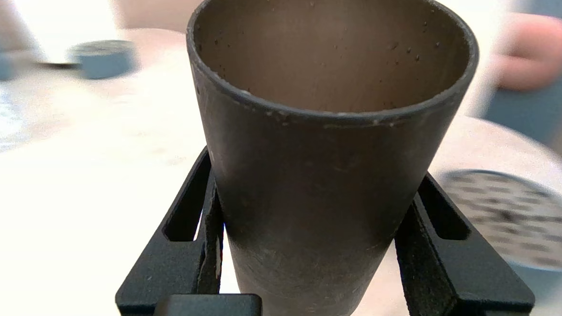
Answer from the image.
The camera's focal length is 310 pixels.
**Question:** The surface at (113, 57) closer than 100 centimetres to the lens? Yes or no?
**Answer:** yes

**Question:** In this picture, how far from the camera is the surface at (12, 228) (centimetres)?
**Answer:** about 33.8 centimetres

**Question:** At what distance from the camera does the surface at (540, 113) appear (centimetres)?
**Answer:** about 106.3 centimetres

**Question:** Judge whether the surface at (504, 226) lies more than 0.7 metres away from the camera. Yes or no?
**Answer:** no

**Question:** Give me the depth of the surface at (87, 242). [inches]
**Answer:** about 12.6 inches

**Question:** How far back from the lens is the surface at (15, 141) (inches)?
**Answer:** about 18.2 inches

